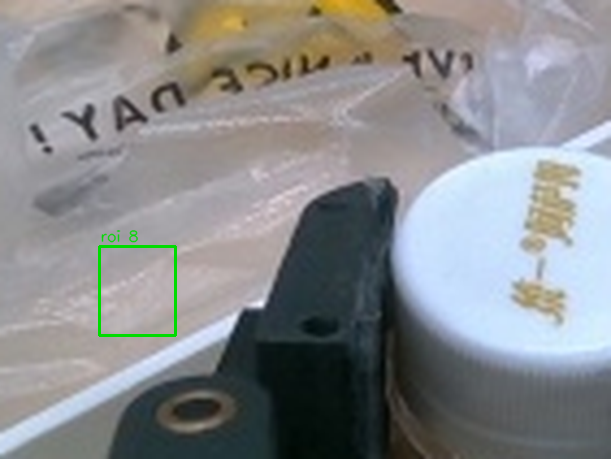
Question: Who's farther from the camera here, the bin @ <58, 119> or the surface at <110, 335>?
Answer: The farther one is the bin @ <58, 119>.

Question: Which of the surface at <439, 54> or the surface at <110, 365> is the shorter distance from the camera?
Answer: The surface at <110, 365> sits closer.

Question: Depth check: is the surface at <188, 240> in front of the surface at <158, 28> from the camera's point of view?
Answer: Yes

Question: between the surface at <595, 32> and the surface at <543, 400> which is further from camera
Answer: The surface at <595, 32> is deeper.

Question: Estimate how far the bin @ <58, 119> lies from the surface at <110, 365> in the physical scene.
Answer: Roughly 16.5 cm.

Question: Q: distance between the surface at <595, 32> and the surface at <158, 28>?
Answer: About 15.8 cm, straight-line.

